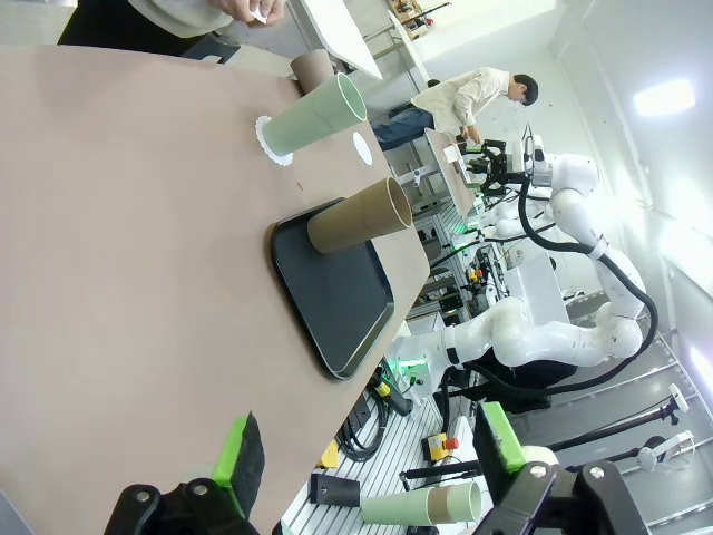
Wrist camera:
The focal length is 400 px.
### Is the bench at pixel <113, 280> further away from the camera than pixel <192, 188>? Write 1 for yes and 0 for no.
0

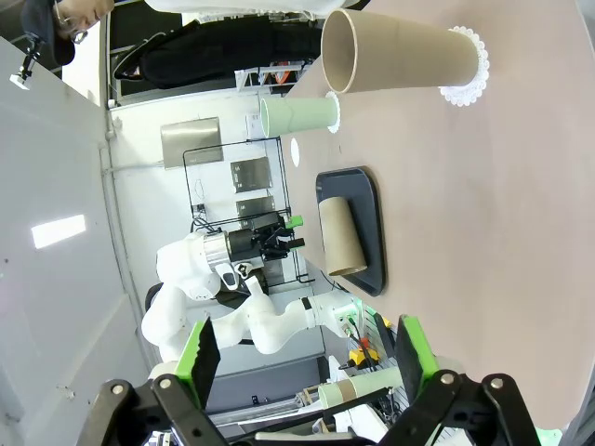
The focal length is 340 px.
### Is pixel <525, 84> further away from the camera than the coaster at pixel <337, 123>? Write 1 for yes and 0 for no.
0

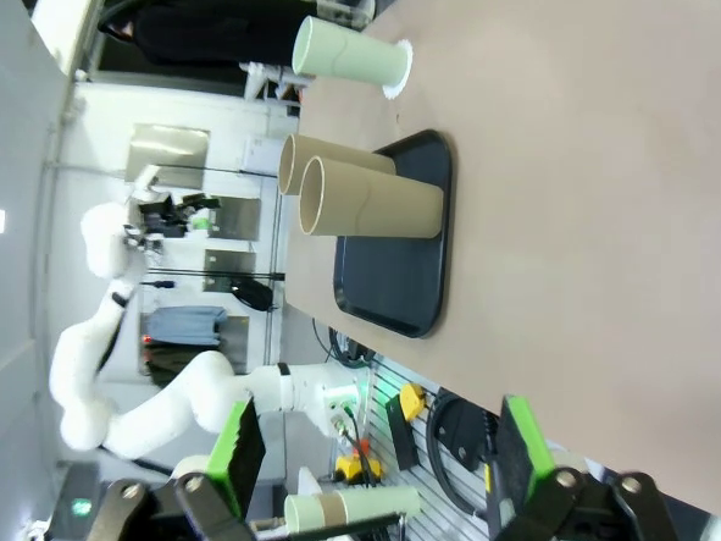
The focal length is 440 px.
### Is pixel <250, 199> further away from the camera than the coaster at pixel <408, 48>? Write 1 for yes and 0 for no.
1

